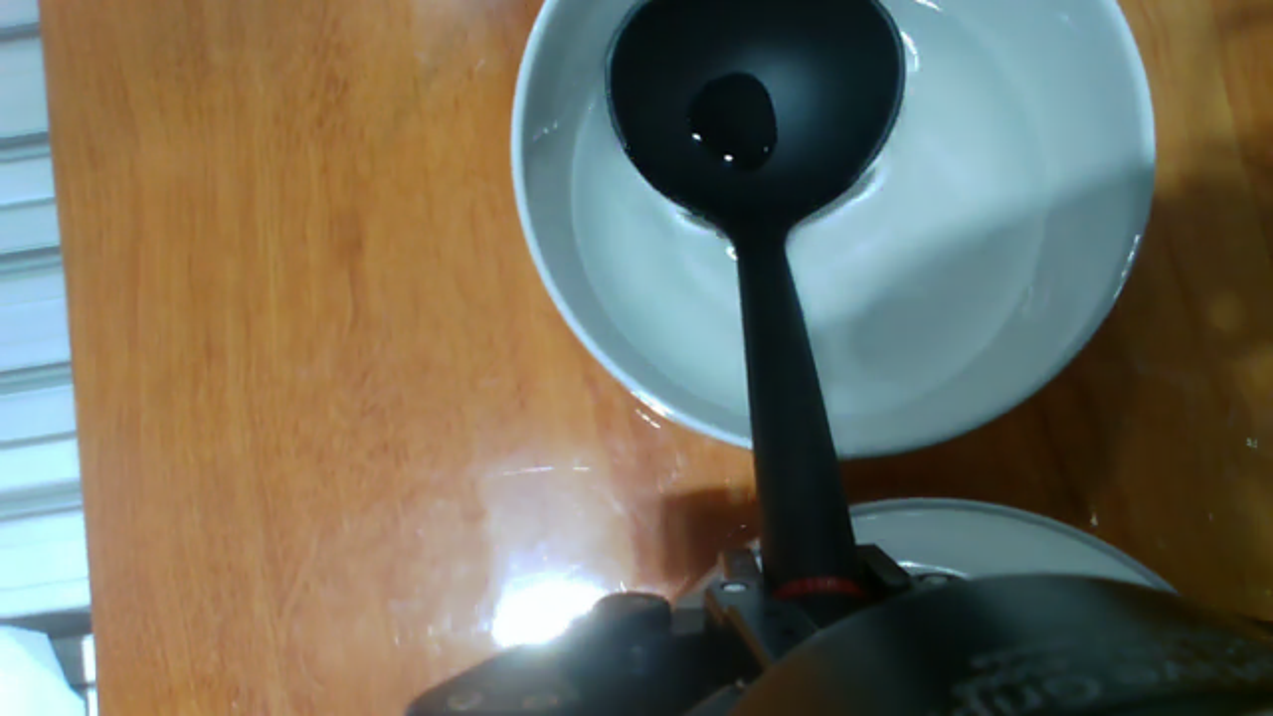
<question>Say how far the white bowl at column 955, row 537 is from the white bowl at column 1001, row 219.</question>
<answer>Roughly 0.13 metres in a straight line.</answer>
